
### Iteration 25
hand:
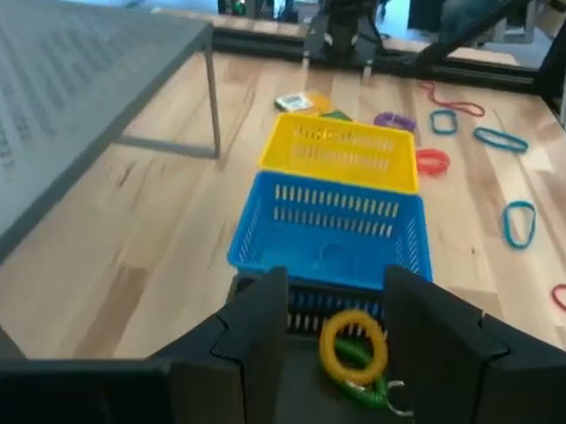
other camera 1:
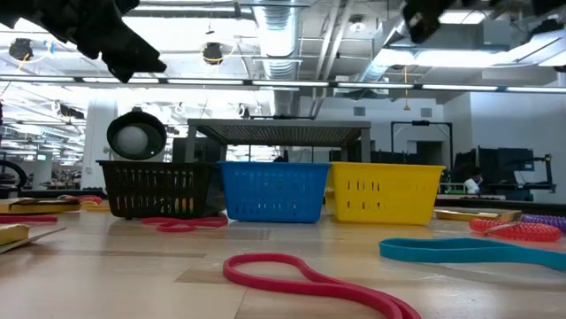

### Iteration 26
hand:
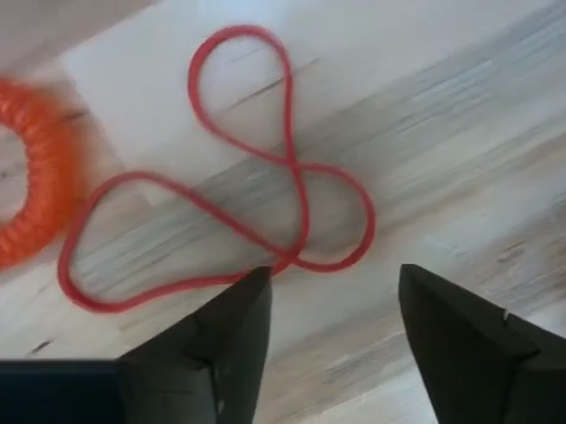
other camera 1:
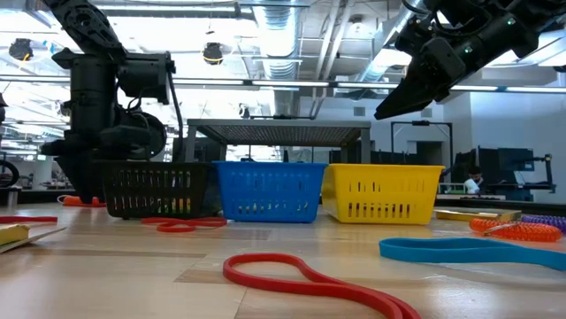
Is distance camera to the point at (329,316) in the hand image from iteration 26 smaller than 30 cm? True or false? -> True
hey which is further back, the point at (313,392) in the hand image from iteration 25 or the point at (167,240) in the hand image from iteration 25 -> The point at (167,240) in the hand image from iteration 25
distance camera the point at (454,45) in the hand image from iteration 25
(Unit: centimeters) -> About 61.1 cm
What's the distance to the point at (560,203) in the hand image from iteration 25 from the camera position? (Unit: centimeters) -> About 43.3 cm
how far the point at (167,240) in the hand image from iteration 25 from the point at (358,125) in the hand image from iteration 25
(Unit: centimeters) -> About 23.9 cm
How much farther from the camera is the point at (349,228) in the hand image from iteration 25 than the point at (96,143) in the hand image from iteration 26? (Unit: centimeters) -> 27.4 cm
